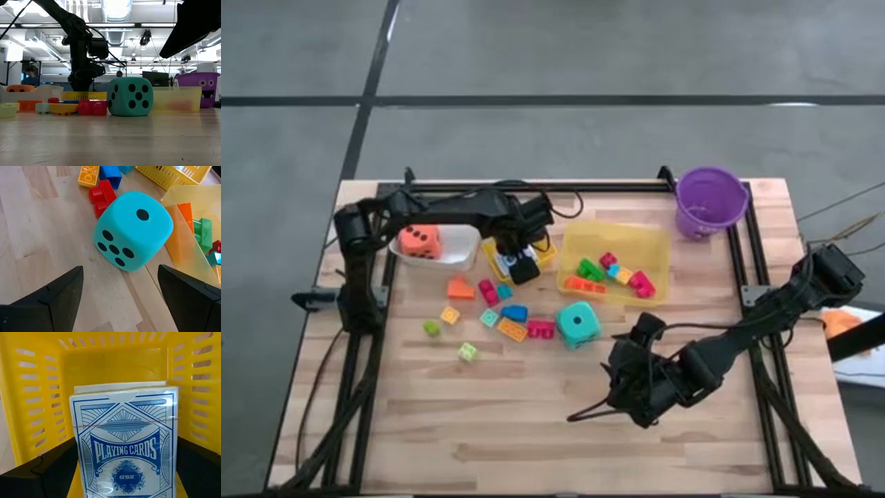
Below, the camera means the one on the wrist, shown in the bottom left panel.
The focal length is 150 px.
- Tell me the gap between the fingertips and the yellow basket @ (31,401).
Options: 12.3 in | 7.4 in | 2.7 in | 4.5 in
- 2.7 in
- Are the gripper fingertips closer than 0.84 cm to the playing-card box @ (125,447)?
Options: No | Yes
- No
